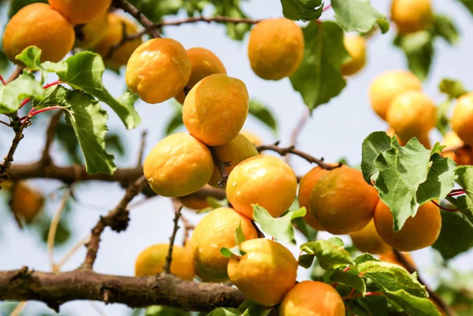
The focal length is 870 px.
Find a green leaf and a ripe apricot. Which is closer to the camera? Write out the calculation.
Green leaf: at (320, 63), depth ≈ 71.2 cm
Ripe apricot: at (216, 239), depth ≈ 50.4 cm
Compare the depths: 50.4 < 71.2
Closer: ripe apricot
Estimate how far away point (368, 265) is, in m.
0.502
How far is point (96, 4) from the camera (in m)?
0.600
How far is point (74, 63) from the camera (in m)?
0.507
